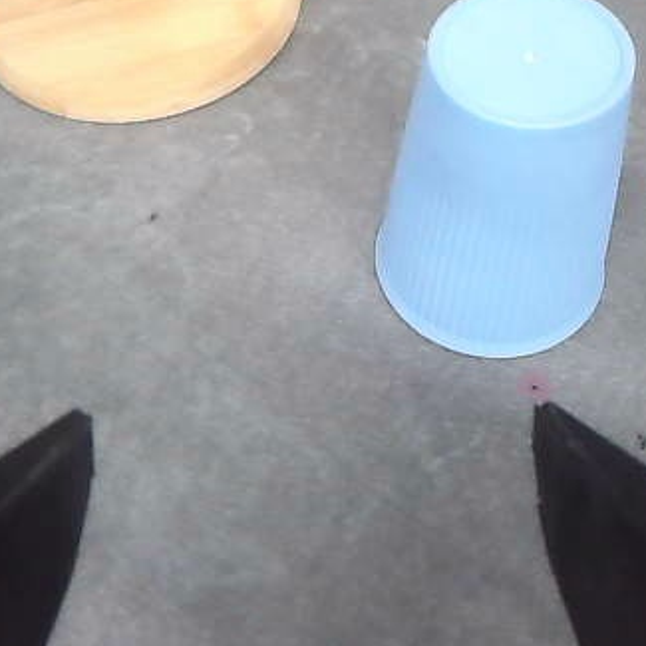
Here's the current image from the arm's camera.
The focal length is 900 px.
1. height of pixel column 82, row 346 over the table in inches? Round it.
0 inches
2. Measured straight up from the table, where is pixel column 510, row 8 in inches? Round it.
4 inches
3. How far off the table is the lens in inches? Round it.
11 inches
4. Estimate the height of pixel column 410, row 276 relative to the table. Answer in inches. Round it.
1 inch
